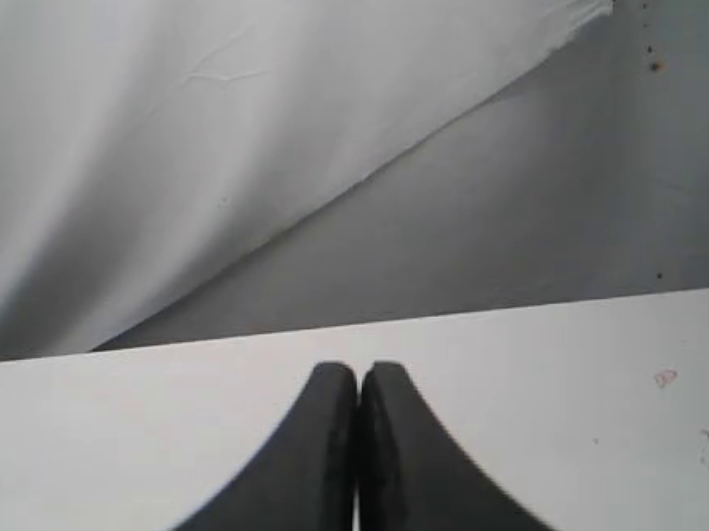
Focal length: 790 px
Between the surface at <402, 74> and the surface at <615, 135>, the distance is 24 centimeters.
The distance from the camera to the surface at <386, 7> is 84 centimeters.
Looking through the camera, the surface at <402, 74> is about 87 centimeters away.
Along the optical axis, the surface at <477, 301> is offset behind the surface at <354, 467> by 88 centimeters.
From the viewpoint, the surface at <615, 135> is farther than the surface at <484, 479> by approximately 78 centimeters.
The scene depth at the surface at <24, 346> is 113 centimeters.
